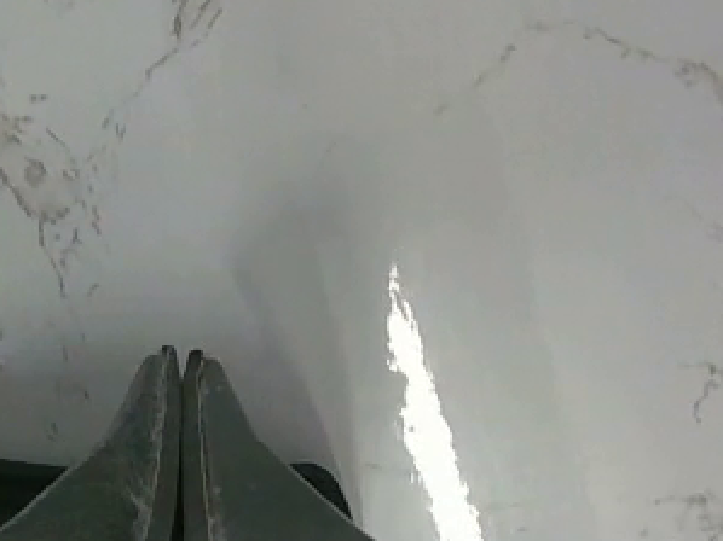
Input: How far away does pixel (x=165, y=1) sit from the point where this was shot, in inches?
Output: Somewhere near 6.5 in.
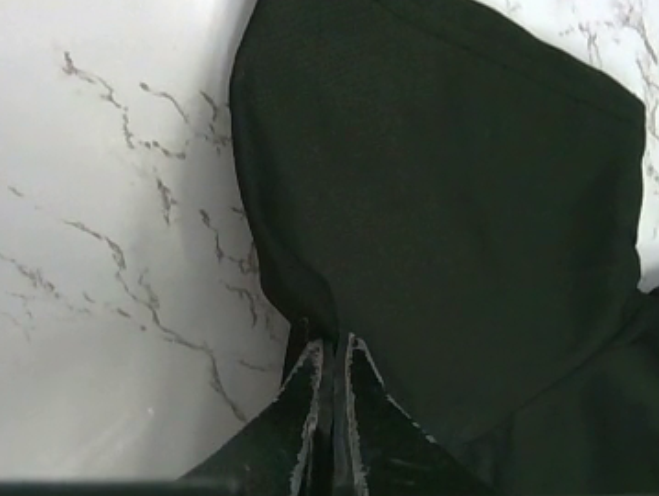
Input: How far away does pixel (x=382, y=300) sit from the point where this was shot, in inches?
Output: Somewhere near 7.5 in.
